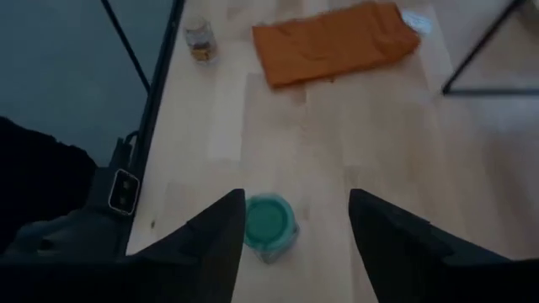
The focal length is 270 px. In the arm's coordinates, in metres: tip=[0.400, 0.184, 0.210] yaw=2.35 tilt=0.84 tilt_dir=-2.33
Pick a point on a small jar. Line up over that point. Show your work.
Small jar: pixel (200, 38)
Where the gripper would land: (290, 258)
Gap right in the picture ≈ -0.115 m
Gap up in the picture ≈ 0.278 m
Picture right, in the arm's axes = (cos(yaw), sin(yaw)) = (cos(2.35), sin(2.35)) = (-0.703, 0.711)
Picture up, in the arm's axes = (-sin(yaw), cos(yaw)) = (-0.711, -0.703)
Move = gap right × picture right + gap up × picture up = -0.115 × (-0.703, 0.711) + 0.278 × (-0.711, -0.703) = (-0.117, -0.277) m
Target = tip + move = (0.400, 0.184) + (-0.117, -0.277) = (0.283, -0.093) m
Distance to move = √((-0.117)² + (-0.277)²) = 0.301 m
Lined up to begin with (within 0.02 m)? 0.301 ≥ 0.02, so no
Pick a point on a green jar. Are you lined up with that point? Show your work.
Green jar: pixel (269, 223)
Where the gripper would land: (290, 258)
Gap right in the picture ≈ -0.016 m
Gap up in the picture ≈ 0.013 m
Picture right, in the arm's axes = (cos(yaw), sin(yaw)) = (cos(2.35), sin(2.35)) = (-0.703, 0.711)
Picture up, in the arm's axes = (-sin(yaw), cos(yaw)) = (-0.711, -0.703)
Move = gap right × picture right + gap up × picture up = -0.016 × (-0.703, 0.711) + 0.013 × (-0.711, -0.703) = (0.002, -0.021) m
Target = tip + move = (0.400, 0.184) + (0.002, -0.021) = (0.402, 0.163) m
Distance to move = √(0.002² + (-0.021)²) = 0.021 m
Lined up (within 0.02 m)? 0.021 ≥ 0.02, so no
